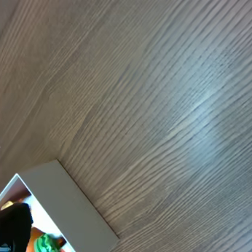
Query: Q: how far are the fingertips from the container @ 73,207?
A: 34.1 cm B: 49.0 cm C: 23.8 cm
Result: A
